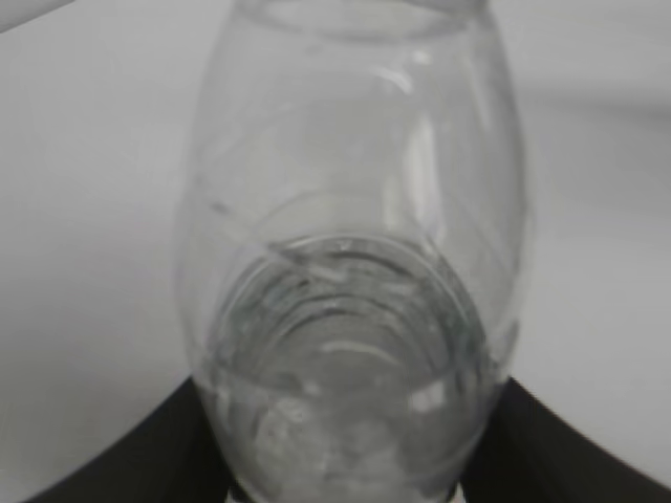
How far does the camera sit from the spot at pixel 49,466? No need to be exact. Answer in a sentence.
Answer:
The distance from the camera to the spot at pixel 49,466 is 7 in.
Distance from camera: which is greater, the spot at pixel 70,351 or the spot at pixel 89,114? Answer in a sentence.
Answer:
Of the spot at pixel 70,351 and the spot at pixel 89,114, the more distant from the viewpoint is the spot at pixel 89,114.
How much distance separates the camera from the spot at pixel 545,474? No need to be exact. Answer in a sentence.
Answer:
The image puts the spot at pixel 545,474 at a depth of 3 in.
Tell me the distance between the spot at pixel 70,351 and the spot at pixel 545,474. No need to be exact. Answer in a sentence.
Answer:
As the crow flies, the spot at pixel 70,351 to the spot at pixel 545,474 is 7 in.
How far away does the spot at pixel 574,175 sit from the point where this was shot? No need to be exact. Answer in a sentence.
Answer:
The image puts the spot at pixel 574,175 at a depth of 11 in.
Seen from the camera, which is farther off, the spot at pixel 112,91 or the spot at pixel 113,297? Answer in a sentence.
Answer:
When the spot at pixel 112,91 and the spot at pixel 113,297 are compared by camera distance, the farther is the spot at pixel 112,91.
